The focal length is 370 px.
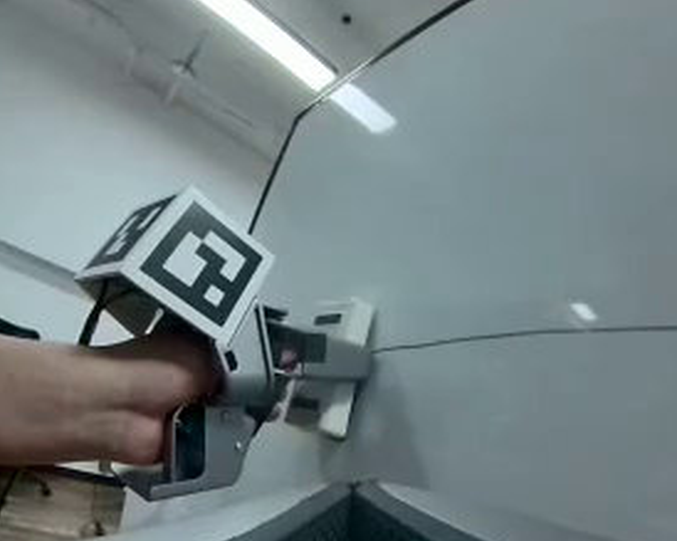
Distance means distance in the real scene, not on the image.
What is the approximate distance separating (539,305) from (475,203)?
110mm

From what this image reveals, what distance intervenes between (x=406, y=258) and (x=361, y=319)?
0.068 metres

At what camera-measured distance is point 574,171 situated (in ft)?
0.739

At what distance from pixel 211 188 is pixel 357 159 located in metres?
2.808

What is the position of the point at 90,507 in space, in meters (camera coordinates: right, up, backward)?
(-1.637, -1.501, -1.929)

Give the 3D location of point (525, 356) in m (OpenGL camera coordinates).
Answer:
(0.110, -0.051, -0.201)

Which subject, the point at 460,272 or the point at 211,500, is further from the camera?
the point at 211,500

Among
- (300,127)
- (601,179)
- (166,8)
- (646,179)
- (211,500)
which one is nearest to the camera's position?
(646,179)

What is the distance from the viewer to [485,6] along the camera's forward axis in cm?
41.5

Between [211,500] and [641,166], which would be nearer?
[641,166]

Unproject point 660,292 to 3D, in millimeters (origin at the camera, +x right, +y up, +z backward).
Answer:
(167, -10, -154)

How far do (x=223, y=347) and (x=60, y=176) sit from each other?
9.612ft

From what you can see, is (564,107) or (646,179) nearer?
(646,179)

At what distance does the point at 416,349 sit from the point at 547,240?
12.2cm

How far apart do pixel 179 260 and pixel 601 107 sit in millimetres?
299

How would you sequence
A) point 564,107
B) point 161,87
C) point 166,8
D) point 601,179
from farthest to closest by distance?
point 161,87 > point 166,8 > point 564,107 > point 601,179

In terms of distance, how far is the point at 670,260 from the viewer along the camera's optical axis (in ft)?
0.508

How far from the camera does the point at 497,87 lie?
1.072 ft

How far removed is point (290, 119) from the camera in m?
3.099

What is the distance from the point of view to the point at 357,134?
0.523m

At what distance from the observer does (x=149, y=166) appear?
270.5cm

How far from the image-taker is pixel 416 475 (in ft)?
0.726

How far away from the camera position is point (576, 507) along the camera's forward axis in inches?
5.57
